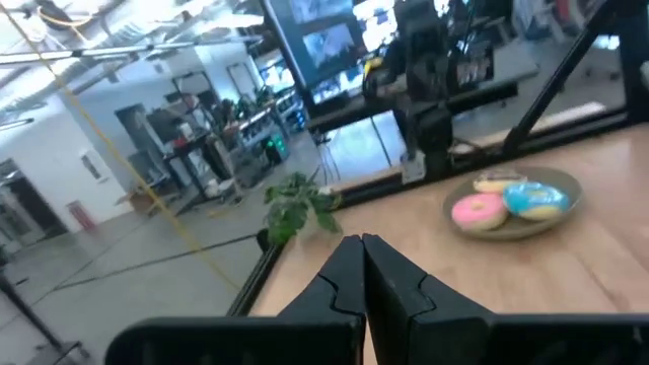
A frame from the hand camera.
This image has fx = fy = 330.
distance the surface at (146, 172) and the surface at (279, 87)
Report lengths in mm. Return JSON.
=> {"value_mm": 2394}
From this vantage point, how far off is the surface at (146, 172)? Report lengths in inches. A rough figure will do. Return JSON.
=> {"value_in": 195}
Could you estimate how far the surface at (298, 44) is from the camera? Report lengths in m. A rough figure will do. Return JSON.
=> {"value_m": 1.22}
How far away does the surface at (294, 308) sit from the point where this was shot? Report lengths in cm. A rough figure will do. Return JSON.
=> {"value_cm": 6}
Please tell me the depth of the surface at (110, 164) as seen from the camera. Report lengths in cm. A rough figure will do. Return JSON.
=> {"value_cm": 498}
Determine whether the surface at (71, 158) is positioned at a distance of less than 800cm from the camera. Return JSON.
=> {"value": true}
